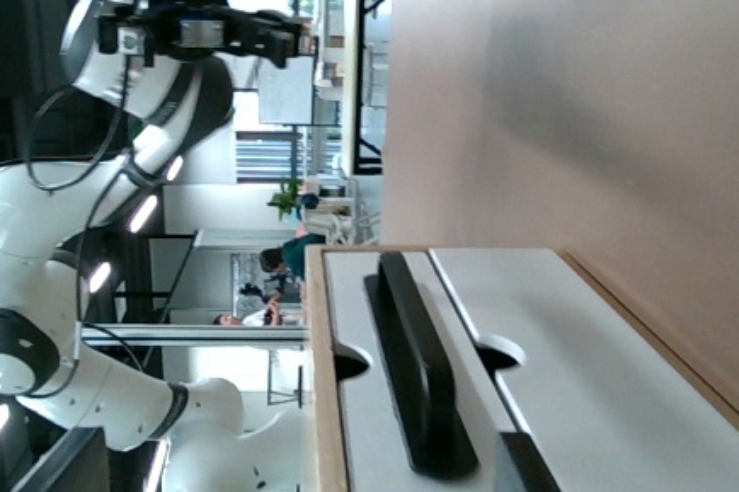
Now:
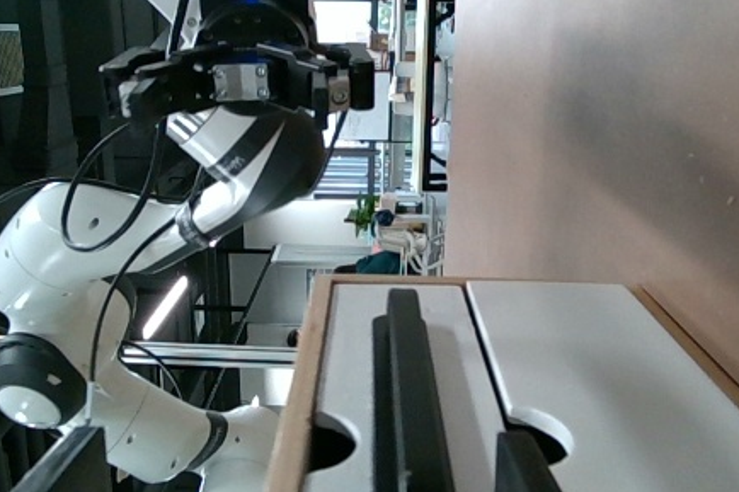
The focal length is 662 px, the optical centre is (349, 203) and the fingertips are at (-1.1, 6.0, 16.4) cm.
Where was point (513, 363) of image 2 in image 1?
[475, 305]
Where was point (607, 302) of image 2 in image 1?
[540, 261]
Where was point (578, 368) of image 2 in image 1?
[524, 308]
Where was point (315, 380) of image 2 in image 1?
[329, 322]
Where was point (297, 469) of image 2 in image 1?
[333, 379]
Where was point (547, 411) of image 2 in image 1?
[504, 336]
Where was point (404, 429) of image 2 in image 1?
[417, 341]
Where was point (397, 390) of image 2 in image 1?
[405, 318]
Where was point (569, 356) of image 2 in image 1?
[516, 300]
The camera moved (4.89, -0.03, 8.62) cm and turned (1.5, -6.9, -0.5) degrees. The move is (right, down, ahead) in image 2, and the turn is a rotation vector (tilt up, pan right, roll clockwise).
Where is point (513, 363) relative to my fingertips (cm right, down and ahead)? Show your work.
Match in image 1: (475, 305)
Lens distortion: small
With the camera's turn undone = (475, 305) rotated by (-1.5, 6.9, 0.5) degrees = (560, 328)
Disparity in x = 560 − 513 = 47 px
Pixels from centre = 560 − 349 = 211 px
Depth = (focal length × move right − pixels from centre × move ahead) / disparity = (662 × 4.89 − 211 × 8.62) / 47 = (3237.18 − 1818.82) / 47 = 1418.36 / 47 = 30.2 cm
Right of the camera = (x − centre x) × depth / focal length = (513 − 349) × 30.2 / 662 = 7.5 cm
Down from the camera = (y − centre y) × depth / focal length = (363 − 203) × 30.2 / 662 = 7.3 cm
From the fingertips = (right, down, depth) − fingertips = (7.5, 7.3, 30.2) − (-1.1, 6.0, 16.4) = (8.6, 1.3, 13.8) cm
Between the fingers? no
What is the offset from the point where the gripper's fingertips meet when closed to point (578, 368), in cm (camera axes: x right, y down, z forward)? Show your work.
Match in image 1: (524, 308)
Lens distortion: small
With the camera's turn undone = (524, 308) rotated by (-1.5, 6.9, 0.5) degrees = (613, 332)
Disparity in y = 332 − 368 = -36 px
Pixels from centre = 332 − 203 = 129 px
Depth = (focal length × move down − pixels from centre × move ahead) / disparity = (662 × (-0.03) − 129 × 8.62) / (-36) = (-19.86 − 1111.98) / (-36) = -1131.84 / (-36) = 31.4 cm
Right of the camera = (x − centre x) × depth / focal length = (578 − 349) × 31.4 / 662 = 10.9 cm
Down from the camera = (y − centre y) × depth / focal length = (368 − 203) × 31.4 / 662 = 7.8 cm
From the fingertips = (right, down, depth) − fingertips = (10.9, 7.8, 31.4) − (-1.1, 6.0, 16.4) = (12.0, 1.8, 15.0) cm
Between the fingers? no
